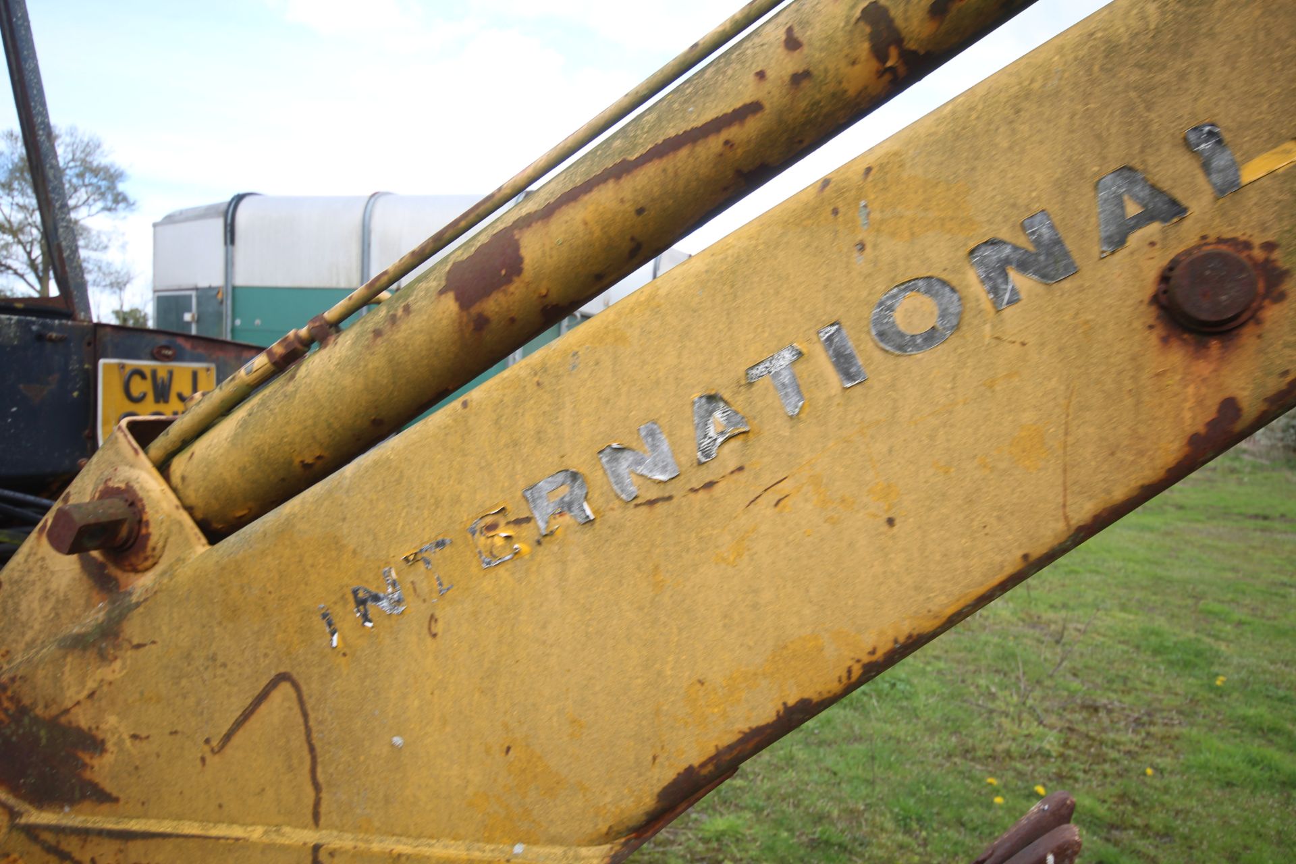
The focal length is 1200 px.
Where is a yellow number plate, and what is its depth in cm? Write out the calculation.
Location: (146, 389)
Edges: (98, 400), (215, 372)
Size in pixels = √((215 - 98)² + (400 - 372)²) = 120 px
Actual size ≈ 27.0 cm
Distance from the camera = focal length × actual size / size in pixels = 1200 × 27.0 / 120 = 270.0 cm
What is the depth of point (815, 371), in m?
1.291
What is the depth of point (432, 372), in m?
1.526
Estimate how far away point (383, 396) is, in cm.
154.7
